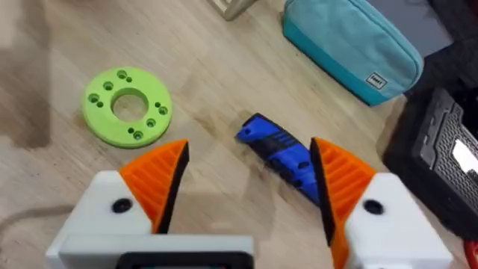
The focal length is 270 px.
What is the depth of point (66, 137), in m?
0.277
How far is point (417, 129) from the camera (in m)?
0.427
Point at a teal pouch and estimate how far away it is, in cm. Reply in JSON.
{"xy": [351, 45], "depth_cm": 39.6}
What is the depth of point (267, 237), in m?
0.343
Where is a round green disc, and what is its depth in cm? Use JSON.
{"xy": [128, 106], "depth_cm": 30.5}
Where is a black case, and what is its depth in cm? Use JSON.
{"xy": [448, 158], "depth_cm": 42.6}
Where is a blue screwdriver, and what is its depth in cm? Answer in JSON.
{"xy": [280, 152], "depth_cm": 33.5}
